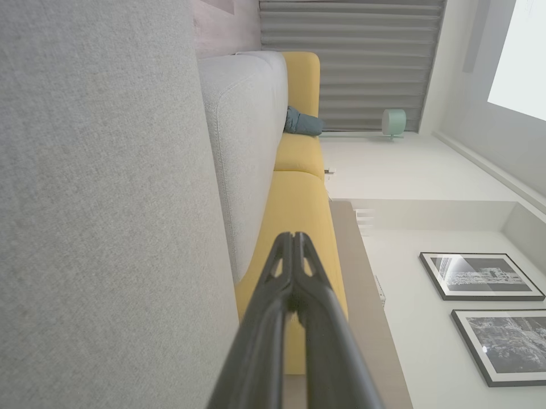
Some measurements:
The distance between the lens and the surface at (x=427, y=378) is 1169 mm.
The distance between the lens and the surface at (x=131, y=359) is 210 mm.
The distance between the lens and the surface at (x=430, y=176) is 2443 mm.
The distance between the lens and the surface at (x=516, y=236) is 1973 mm.
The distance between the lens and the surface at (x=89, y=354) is 172 mm.
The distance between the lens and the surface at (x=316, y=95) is 2787 mm.
